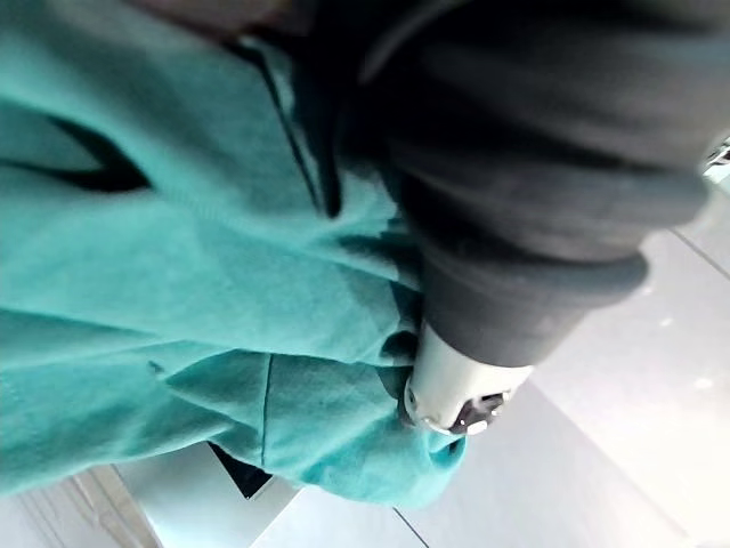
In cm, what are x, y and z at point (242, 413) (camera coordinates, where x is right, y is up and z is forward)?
(-4.0, -4.0, 10.6)

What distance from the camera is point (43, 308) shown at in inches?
2.69

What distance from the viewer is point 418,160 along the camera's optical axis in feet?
0.22

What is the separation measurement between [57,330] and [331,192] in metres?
0.07

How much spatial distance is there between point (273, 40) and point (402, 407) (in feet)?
0.34

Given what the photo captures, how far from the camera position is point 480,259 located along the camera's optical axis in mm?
71

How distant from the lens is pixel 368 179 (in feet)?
0.27

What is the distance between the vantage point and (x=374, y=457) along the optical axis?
0.13 metres

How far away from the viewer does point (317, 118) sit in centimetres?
7.5

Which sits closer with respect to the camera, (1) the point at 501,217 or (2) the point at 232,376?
(1) the point at 501,217

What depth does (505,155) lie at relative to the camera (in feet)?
0.20

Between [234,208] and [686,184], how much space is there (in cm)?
8.4

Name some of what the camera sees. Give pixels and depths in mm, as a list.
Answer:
- teal garment (171, 285): 77 mm

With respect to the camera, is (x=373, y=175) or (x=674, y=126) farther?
(x=373, y=175)

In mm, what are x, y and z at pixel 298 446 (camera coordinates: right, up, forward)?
(-25, -54, 114)

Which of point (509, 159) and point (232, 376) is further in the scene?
point (232, 376)

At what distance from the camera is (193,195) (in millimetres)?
71

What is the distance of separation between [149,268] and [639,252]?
0.10m
